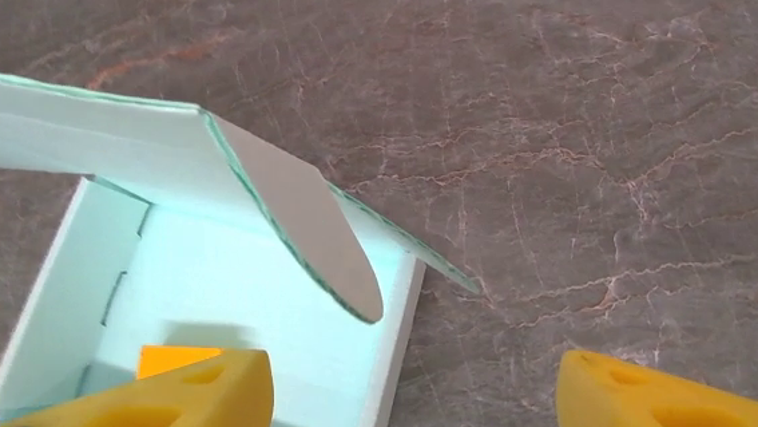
The distance from the gripper fingertips to the box at (234, 276) is what? [inches] No need to be exact. -> 7 inches in a straight line.
